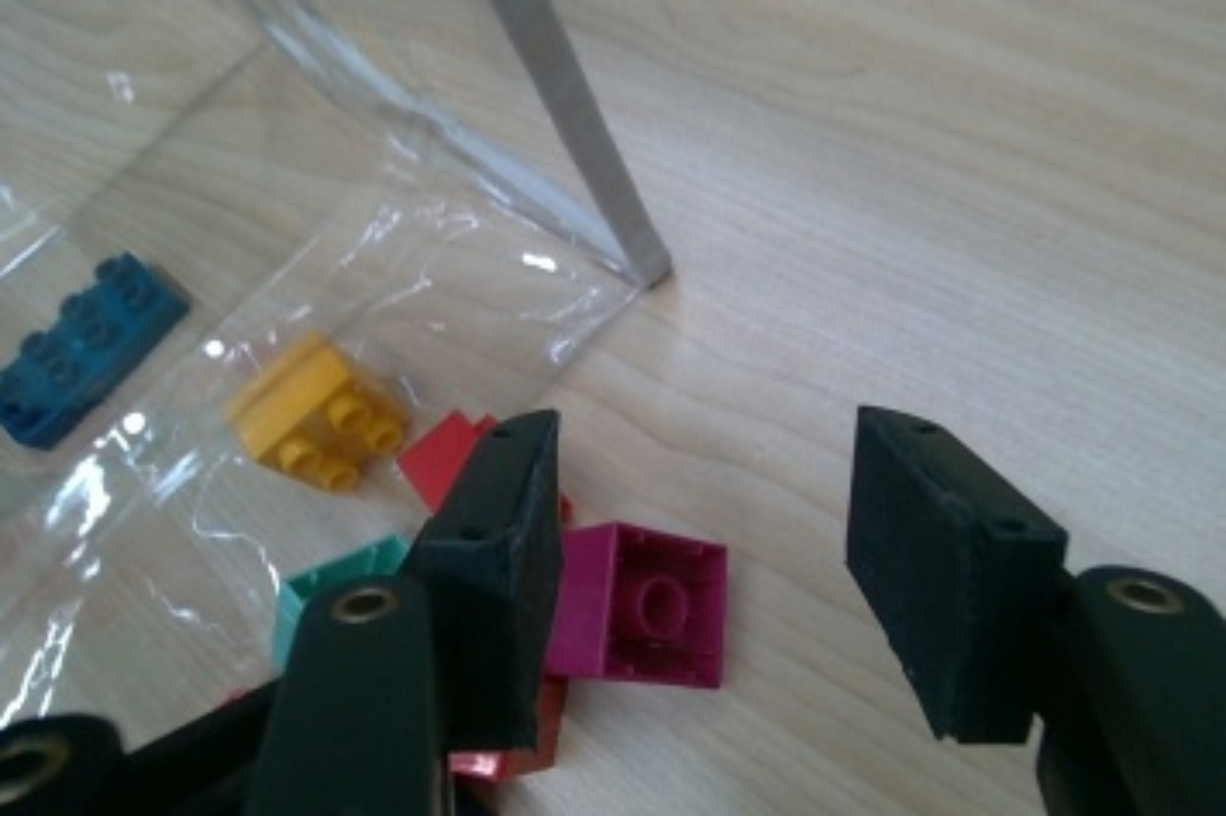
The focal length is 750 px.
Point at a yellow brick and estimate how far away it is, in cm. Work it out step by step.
Position in the image: (315, 414)
Edges: (270, 370), (364, 472)
Size in pixels = sqrt((364 - 270)^2 + (472 - 370)^2) = 139 px
True size ≈ 3.6 cm
Depth = focal length * true size / size in pixels = 750 * 3.6 / 139 = 19.4 cm
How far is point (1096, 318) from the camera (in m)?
0.179
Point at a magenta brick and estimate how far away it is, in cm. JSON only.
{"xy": [645, 604], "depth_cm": 16.0}
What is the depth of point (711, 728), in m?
0.166
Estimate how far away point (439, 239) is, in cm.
23.1
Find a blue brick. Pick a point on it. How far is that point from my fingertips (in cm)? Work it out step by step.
Where the fingertips would meet: pixel (701, 457), depth ≈ 11.2 cm
Blue brick: pixel (77, 352), depth ≈ 23.7 cm
Forward = object depth - fingertip depth = 23.7 - 11.2 = 12.5 cm
Right of the fingertips ≈ -18.9 cm
Down from the fingertips ≈ -2.6 cm
Straight-line distance = sqrt(forward^2 + right^2 + down^2) = sqrt(12.5^2 + (-18.9)^2 + (-2.6)^2) = 22.8 cm
